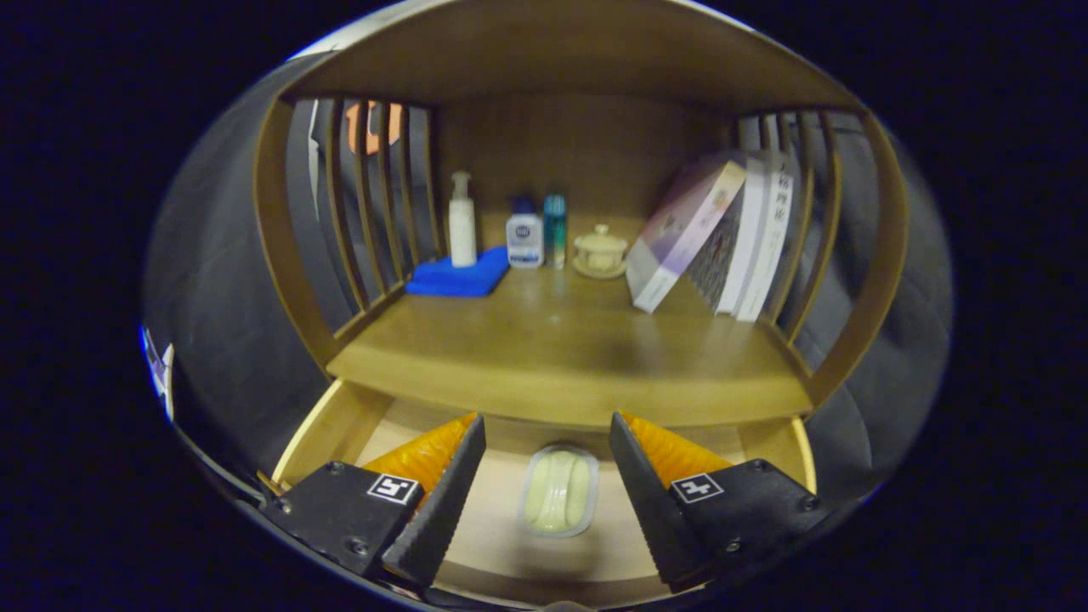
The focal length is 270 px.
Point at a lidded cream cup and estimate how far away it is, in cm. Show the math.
Location: (600, 250)
Edge pixels: (574, 250), (625, 252)
Size in pixels = sqrt((625 - 574)^2 + (252 - 250)^2) = 51 px
Real size ≈ 7.8 cm
Distance = focal length * real size / size in pixels = 270 * 7.8 / 51 = 41.3 cm
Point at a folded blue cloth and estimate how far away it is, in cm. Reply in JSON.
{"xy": [460, 277], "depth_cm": 37.6}
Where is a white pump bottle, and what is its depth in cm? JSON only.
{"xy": [461, 221], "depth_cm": 41.6}
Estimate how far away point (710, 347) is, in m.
0.266
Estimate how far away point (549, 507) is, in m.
0.187
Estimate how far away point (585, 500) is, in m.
0.198
